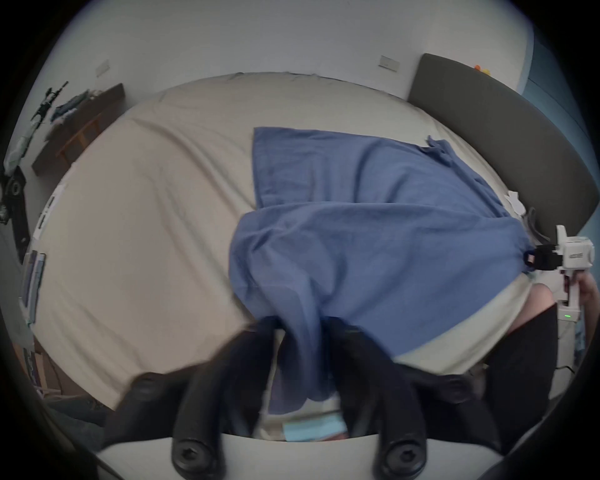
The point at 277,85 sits 0.557 metres from the camera.
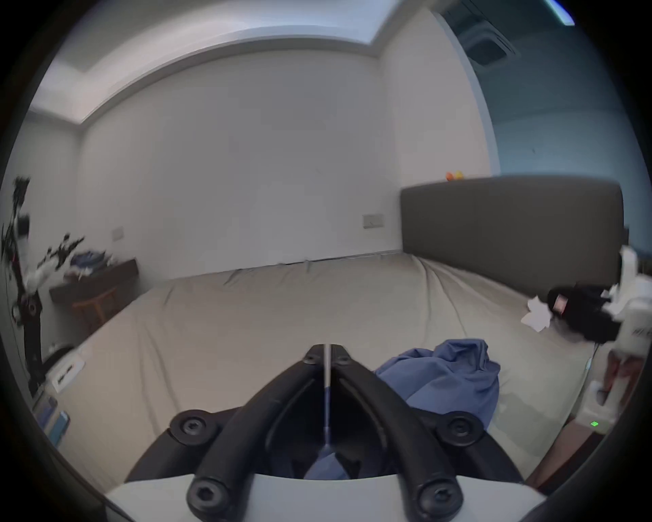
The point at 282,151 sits 1.200 metres from the camera.
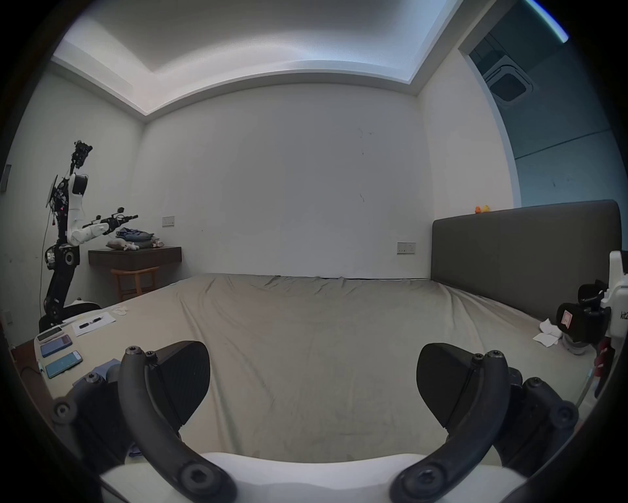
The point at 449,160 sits 1.103 metres from the camera.
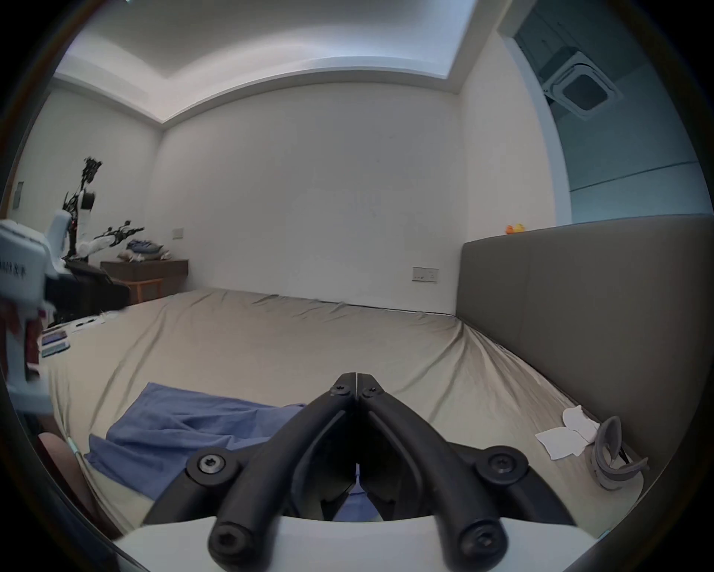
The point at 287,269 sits 1.455 metres from the camera.
